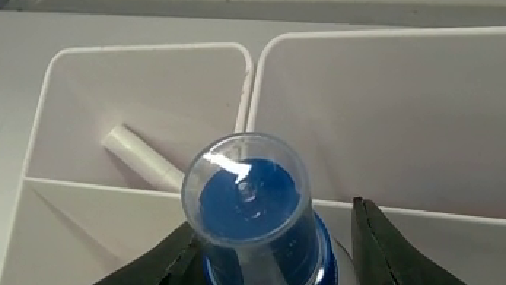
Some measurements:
**Question:** Would the hand remain short of the white pen at pixel [140, 155] following a 5 cm forward move along its axis?
**Answer:** yes

**Question:** how far left-right is the white pen at pixel [140, 155] relative to the hand
Answer in a sentence.
**Answer:** Measured sideways from the fingers, the position of the white pen at pixel [140, 155] is 6.8 cm left.

